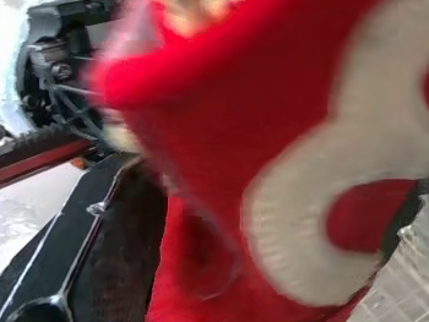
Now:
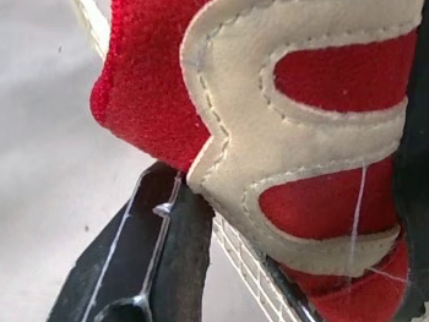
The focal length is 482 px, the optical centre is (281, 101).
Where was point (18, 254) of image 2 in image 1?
out of view
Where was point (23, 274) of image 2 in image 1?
out of view
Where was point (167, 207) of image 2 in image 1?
on the gripper
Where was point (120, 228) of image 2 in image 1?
on the gripper
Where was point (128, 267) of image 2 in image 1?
on the gripper
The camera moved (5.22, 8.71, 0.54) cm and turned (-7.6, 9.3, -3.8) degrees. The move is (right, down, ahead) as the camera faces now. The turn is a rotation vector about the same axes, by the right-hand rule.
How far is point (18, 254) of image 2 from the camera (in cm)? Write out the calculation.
Same point in image 1: out of view, so can't triangulate
Depth: about 22.2 cm
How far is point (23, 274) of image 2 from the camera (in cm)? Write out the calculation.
Same point in image 1: out of view, so can't triangulate
Depth: about 21.4 cm
